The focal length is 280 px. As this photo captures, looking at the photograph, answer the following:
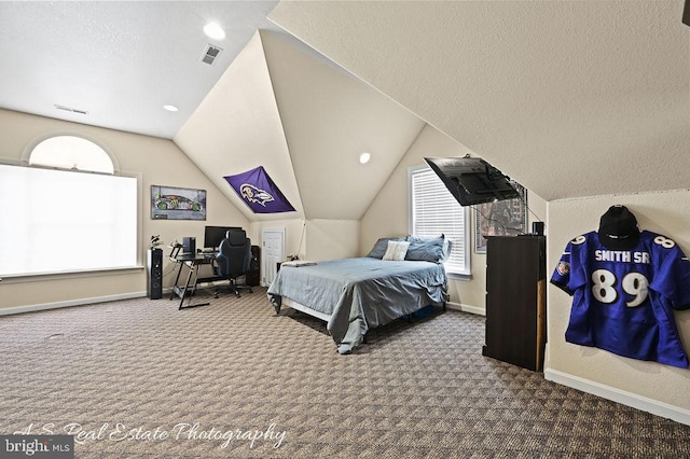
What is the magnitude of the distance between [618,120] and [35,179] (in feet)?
21.5

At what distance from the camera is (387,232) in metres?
4.93

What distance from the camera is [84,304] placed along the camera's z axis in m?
4.30

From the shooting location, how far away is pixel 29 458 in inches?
55.0

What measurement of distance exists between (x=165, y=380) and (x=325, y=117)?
9.98 feet

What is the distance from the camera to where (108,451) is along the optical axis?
4.61 ft

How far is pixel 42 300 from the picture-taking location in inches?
158

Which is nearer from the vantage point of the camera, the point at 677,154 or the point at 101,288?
the point at 677,154

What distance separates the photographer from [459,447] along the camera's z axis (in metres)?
1.43

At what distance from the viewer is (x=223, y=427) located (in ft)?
5.23

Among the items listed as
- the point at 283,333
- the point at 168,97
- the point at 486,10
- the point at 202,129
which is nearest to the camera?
the point at 486,10

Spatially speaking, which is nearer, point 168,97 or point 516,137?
point 516,137

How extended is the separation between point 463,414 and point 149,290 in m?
5.13

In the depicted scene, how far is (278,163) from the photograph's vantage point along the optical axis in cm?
400

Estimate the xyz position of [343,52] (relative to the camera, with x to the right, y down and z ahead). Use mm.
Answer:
(-11, -1165, 1835)

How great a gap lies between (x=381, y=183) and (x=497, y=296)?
2.90 metres

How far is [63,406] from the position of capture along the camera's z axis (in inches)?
70.0

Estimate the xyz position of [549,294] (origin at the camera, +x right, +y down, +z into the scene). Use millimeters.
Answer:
(1539, 491, 2104)

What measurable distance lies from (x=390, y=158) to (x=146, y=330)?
13.2ft

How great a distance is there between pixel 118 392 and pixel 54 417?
1.03 feet

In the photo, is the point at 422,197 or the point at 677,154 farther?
the point at 422,197

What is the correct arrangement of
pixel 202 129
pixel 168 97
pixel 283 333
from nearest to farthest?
pixel 283 333, pixel 168 97, pixel 202 129

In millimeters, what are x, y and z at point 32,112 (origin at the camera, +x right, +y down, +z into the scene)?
(-4413, -1654, 3949)
